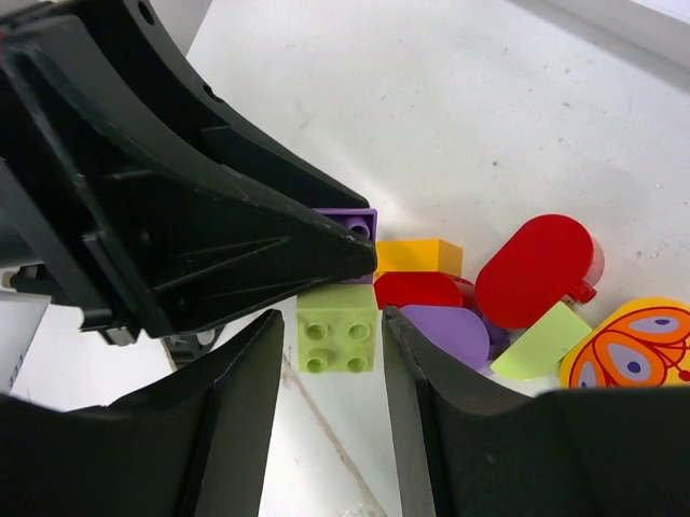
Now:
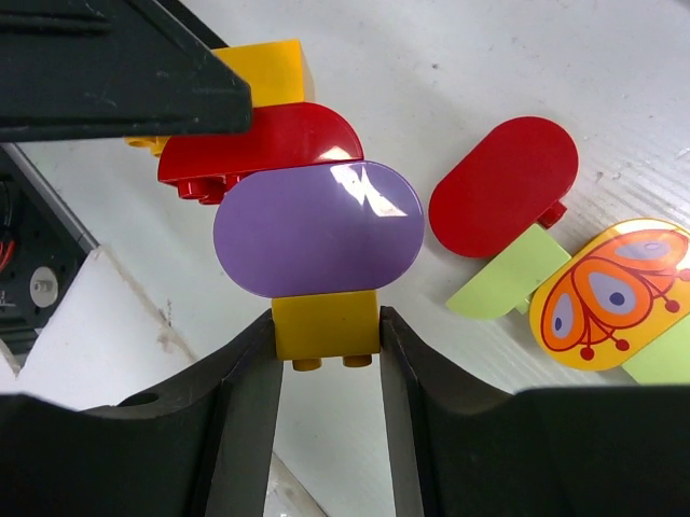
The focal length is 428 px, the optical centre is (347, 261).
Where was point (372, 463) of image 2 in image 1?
hidden
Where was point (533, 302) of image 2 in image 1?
[561, 367]
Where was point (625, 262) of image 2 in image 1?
[640, 336]
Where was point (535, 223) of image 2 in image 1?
[560, 301]
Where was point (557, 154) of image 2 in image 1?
[576, 245]
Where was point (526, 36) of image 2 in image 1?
[570, 136]
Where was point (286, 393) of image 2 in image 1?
[374, 428]
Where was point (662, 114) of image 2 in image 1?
out of view
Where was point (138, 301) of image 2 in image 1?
hidden
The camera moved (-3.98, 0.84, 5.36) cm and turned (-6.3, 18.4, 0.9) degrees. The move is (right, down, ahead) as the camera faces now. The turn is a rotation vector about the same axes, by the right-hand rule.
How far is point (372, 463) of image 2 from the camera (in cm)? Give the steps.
Match in image 1: hidden, so can't triangulate
Depth ≈ 21.5 cm
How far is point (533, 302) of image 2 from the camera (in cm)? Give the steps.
Match in image 1: (561, 367)
Lens distortion: small
Corrected for the turn = (561, 367) rotated by (6.3, -18.4, -0.9) degrees = (407, 308)
Parallax in x = 407 - 533 = -126 px
Pixels from centre = 407 - 347 = 60 px
Depth = (focal length * move right - pixels from centre * move ahead) / parallax = (428 * (-3.98) - 60 * 5.36) / (-126) = (-1703.44 - 321.6) / (-126) = -2025.04 / (-126) = 16.1 cm
